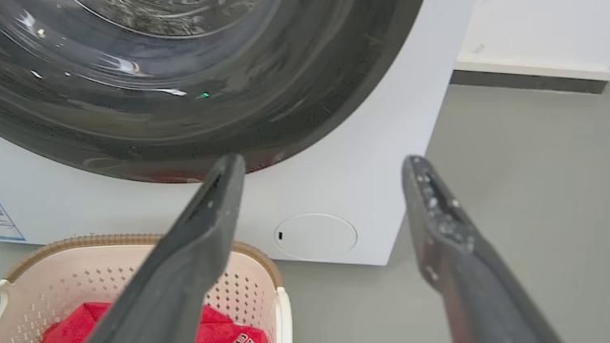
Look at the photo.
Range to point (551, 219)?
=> 29.0 inches.
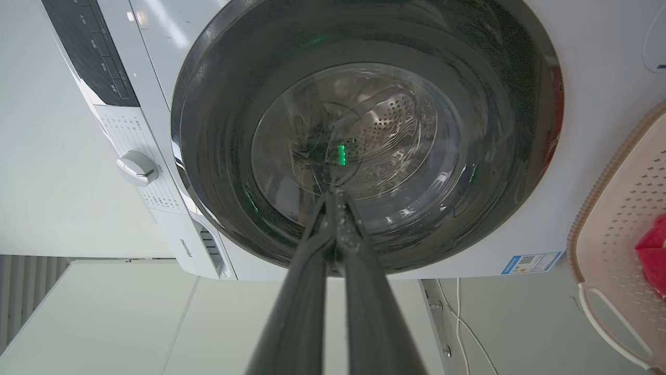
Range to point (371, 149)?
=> 15.8 inches.
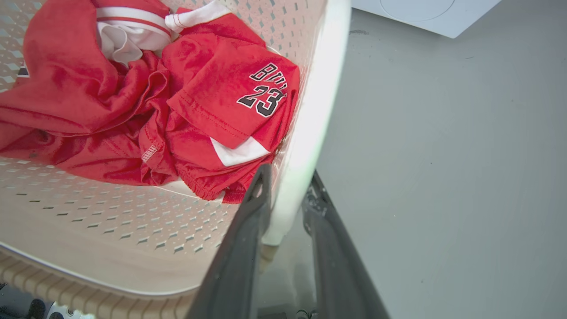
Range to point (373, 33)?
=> 17.9 inches.
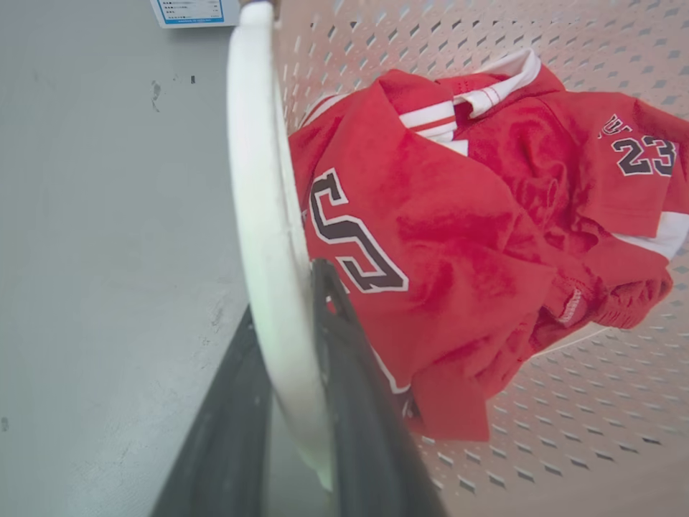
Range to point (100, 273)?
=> 15.4 inches.
